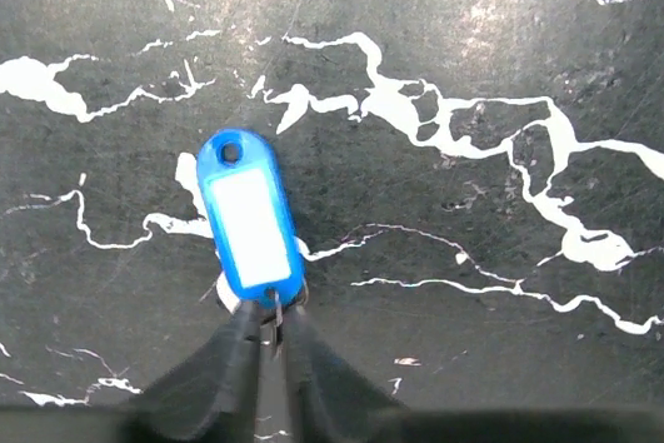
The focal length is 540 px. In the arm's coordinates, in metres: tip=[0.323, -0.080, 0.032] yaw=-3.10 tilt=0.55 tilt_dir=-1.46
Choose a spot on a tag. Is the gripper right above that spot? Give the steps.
Tag: pixel (250, 219)
Going straight down, the gripper lands at: (270, 312)
Offset right in the image ~ -0.005 m
Offset up in the image ~ 0.026 m
Image right, in the arm's axes = (cos(yaw), sin(yaw)) = (cos(-3.10), sin(-3.10)) = (-0.999, -0.042)
Image up, in the arm's axes = (-sin(yaw), cos(yaw)) = (0.042, -0.999)
Move = offset right * image right + offset up * image up = -0.005 * (-0.999, -0.042) + 0.026 * (0.042, -0.999) = (0.006, -0.026) m
New position = tip + move = (0.323, -0.080) + (0.006, -0.026) = (0.329, -0.106) m
Length of the move = sqrt(0.006**2 + (-0.026)**2) = 0.027 m
Lined up (within 0.02 m)? 0.027 >= 0.02, so no
